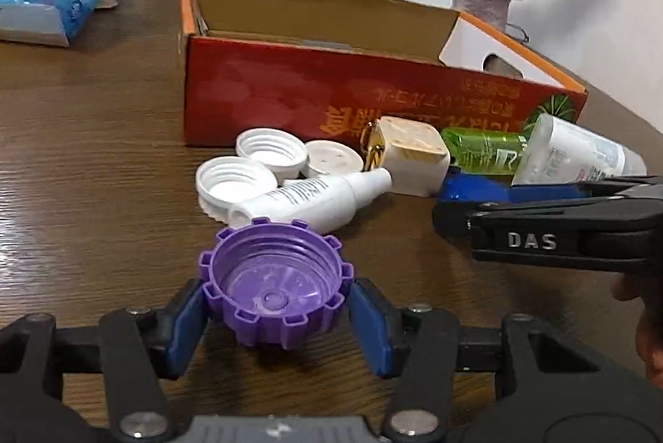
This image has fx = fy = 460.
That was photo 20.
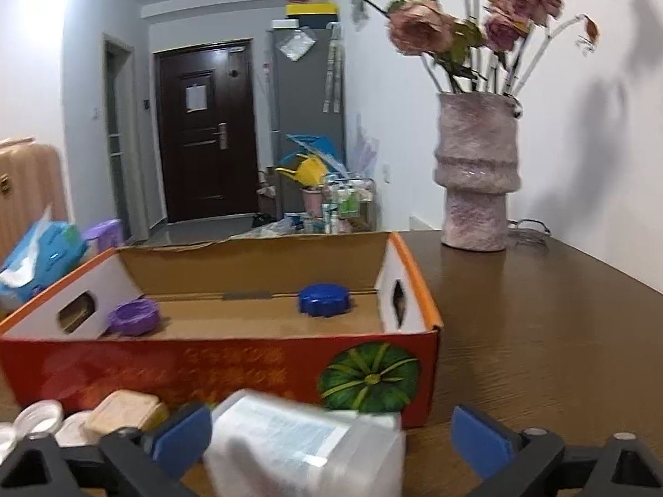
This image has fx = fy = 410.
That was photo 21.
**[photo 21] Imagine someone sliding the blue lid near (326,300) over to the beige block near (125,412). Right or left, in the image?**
left

